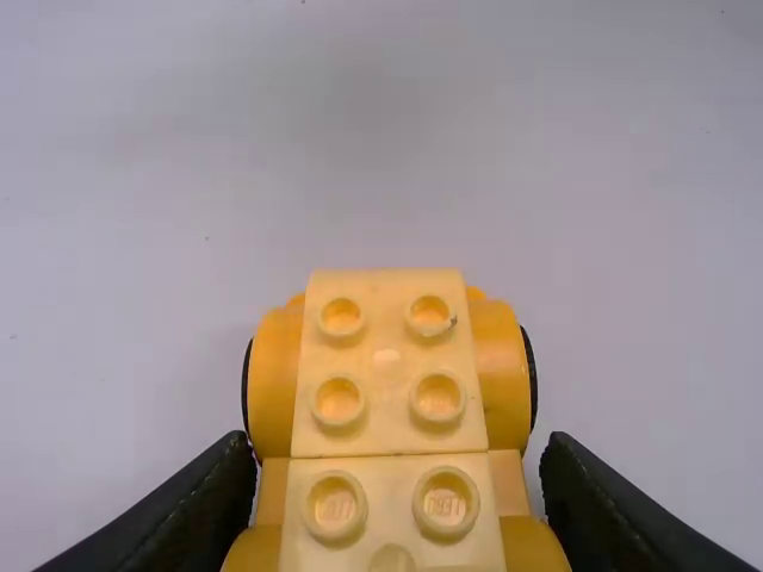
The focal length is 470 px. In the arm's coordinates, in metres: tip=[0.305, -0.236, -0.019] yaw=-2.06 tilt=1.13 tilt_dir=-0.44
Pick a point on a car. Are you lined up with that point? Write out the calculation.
Car: pixel (388, 371)
Spot straight below the gripper: (394, 459)
Offset right in the image ≈ 0.001 m
Offset up in the image ≈ 0.009 m
Image right, in the arm's axes = (cos(yaw), sin(yaw)) = (cos(-2.06), sin(-2.06)) = (-0.470, -0.883)
Image up, in the arm's axes = (-sin(yaw), cos(yaw)) = (0.883, -0.470)
Move = offset right · image right + offset up · image up = 0.001 · (-0.470, -0.883) + 0.009 · (0.883, -0.470) = (0.007, -0.005) m
Target = tip + move = (0.305, -0.236) + (0.007, -0.005) = (0.312, -0.241) m
Length of the move = √(0.007² + (-0.005)²) = 0.009 m
Lined up (within 0.02 m)? 0.009 < 0.02, so yes
